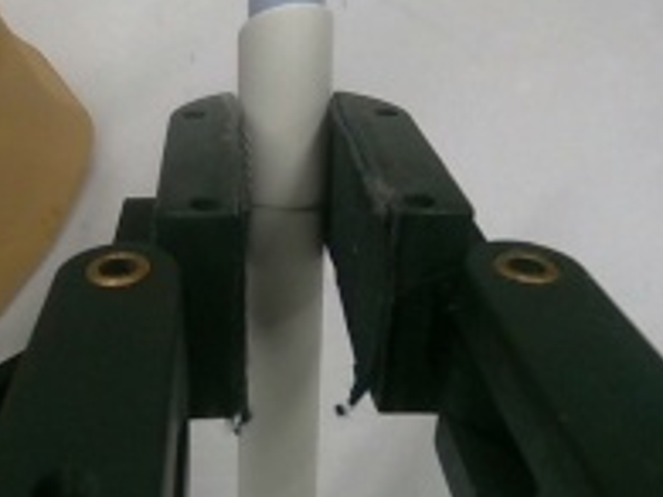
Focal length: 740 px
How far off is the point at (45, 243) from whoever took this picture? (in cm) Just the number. 17.3
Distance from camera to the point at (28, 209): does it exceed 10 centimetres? yes
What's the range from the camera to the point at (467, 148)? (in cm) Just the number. 19.8
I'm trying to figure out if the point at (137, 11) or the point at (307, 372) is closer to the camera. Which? point at (307, 372)
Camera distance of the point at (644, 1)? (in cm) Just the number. 21.8
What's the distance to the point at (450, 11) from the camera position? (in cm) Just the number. 21.4
